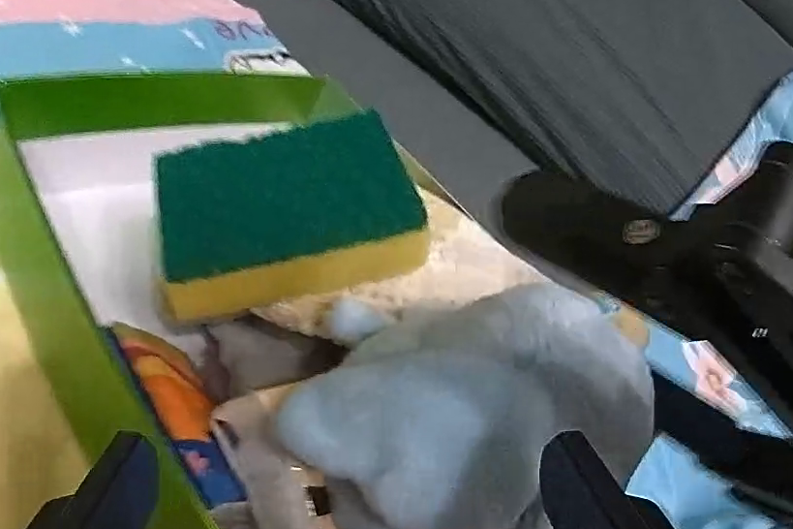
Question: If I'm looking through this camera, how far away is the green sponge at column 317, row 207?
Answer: About 20.1 cm

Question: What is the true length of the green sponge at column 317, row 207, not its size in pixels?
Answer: About 8.9 cm

